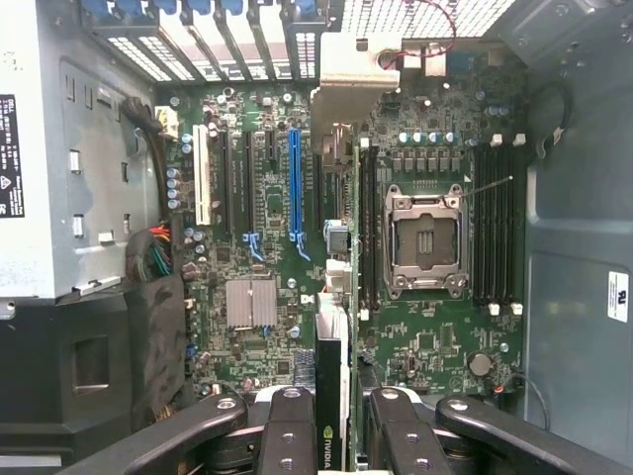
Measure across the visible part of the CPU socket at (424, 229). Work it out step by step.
Real size ≈ 8.3 cm
Endpoints: (424, 195), (426, 288)
Size in pixels = √((426 − 424)² + (288 − 195)²) = 93 px
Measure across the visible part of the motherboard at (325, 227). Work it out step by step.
Real size ≈ 31.1 cm
Endpoints: (172, 232), (522, 222)
Size in pixels = √((522 − 172)² + (232 − 222)²) = 350 px
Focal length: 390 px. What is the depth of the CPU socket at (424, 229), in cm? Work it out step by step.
Depth = focal length × real size ÷ size in pixels = 390 × 8.3 ÷ 93 = 34.8 cm
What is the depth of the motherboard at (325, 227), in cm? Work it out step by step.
Depth = focal length × real size ÷ size in pixels = 390 × 31.1 ÷ 350 = 34.7 cm
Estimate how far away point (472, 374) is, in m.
0.359
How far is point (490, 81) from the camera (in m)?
0.342
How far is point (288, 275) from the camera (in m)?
0.355
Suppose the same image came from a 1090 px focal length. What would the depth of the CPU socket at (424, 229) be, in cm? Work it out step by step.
Depth = focal length × real size ÷ size in pixels = 1090 × 8.3 ÷ 93 = 97.3 cm
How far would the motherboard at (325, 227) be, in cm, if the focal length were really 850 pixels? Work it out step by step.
Depth = focal length × real size ÷ size in pixels = 850 × 31.1 ÷ 350 = 75.5 cm
